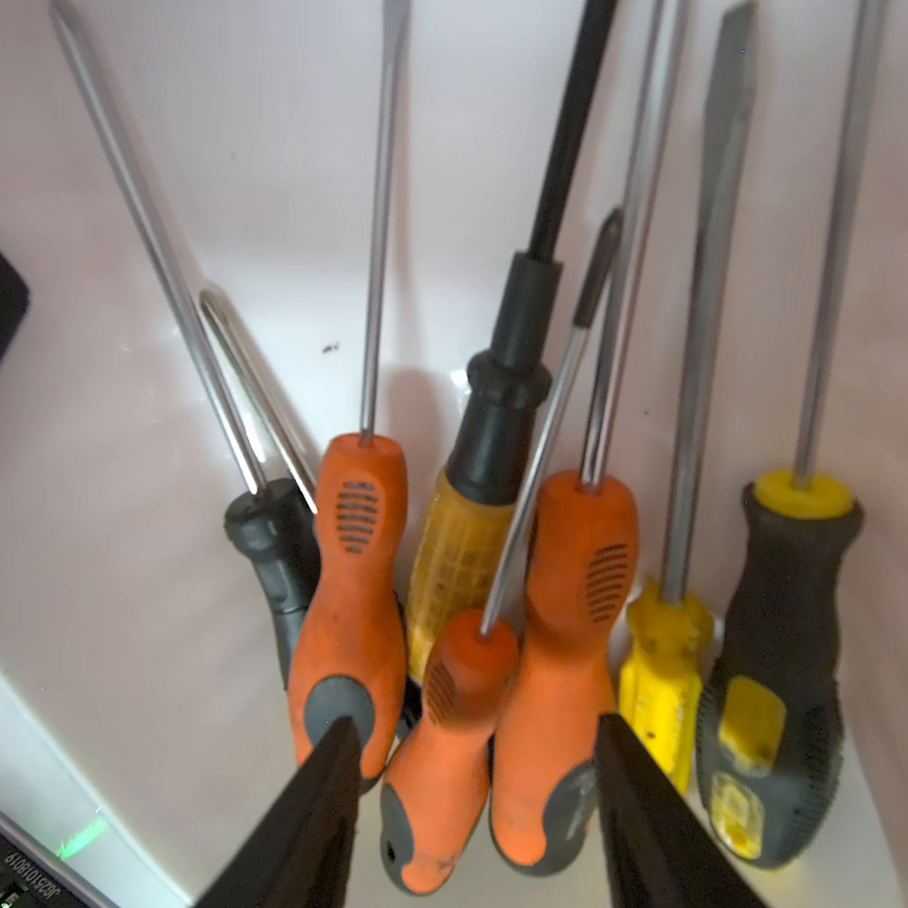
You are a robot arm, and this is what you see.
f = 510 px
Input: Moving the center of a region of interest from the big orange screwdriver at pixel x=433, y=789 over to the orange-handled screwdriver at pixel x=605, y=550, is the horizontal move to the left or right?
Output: right
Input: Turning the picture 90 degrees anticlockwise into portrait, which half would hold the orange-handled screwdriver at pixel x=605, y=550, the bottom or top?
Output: top
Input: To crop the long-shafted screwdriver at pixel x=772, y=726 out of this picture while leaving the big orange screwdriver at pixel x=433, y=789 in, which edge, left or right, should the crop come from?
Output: right
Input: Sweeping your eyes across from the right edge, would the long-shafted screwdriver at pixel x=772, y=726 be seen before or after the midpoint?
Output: before
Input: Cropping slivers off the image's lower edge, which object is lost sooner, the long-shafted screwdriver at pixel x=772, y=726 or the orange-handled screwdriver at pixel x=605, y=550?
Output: the long-shafted screwdriver
